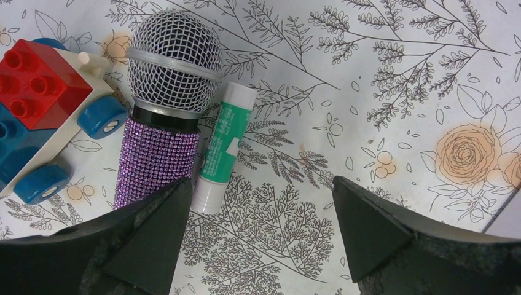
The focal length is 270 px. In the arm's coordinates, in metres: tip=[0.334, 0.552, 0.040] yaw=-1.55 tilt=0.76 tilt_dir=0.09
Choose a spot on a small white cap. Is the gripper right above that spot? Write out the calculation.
Small white cap: at (211, 190)
Going straight down, the gripper lands at: (264, 172)
Offset right in the image ≈ -0.032 m
Offset up in the image ≈ -0.007 m
Image right, in the arm's axes = (cos(yaw), sin(yaw)) = (cos(-1.55), sin(-1.55)) = (0.021, -1.000)
Image up, in the arm's axes = (-sin(yaw), cos(yaw)) = (1.000, 0.021)
Move = offset right × image right + offset up × image up = -0.032 × (0.021, -1.000) + (-0.007) × (1.000, 0.021) = (-0.008, 0.032) m
New position = tip + move = (0.334, 0.552) + (-0.008, 0.032) = (0.326, 0.584) m
Distance to move = √((-0.008)² + 0.032²) = 0.033 m
Lined up (within 0.02 m)? 0.033 ≥ 0.02, so no
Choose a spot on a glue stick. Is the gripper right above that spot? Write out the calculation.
Glue stick: at (238, 102)
Going straight down, the gripper lands at: (264, 172)
Offset right in the image ≈ -0.014 m
Offset up in the image ≈ 0.045 m
Image right, in the arm's axes = (cos(yaw), sin(yaw)) = (cos(-1.55), sin(-1.55)) = (0.021, -1.000)
Image up, in the arm's axes = (-sin(yaw), cos(yaw)) = (1.000, 0.021)
Move = offset right × image right + offset up × image up = -0.014 × (0.021, -1.000) + 0.045 × (1.000, 0.021) = (0.045, 0.015) m
New position = tip + move = (0.334, 0.552) + (0.045, 0.015) = (0.379, 0.567) m
Distance to move = √(0.045² + 0.015²) = 0.047 m
Lined up (within 0.02 m)? 0.047 ≥ 0.02, so no
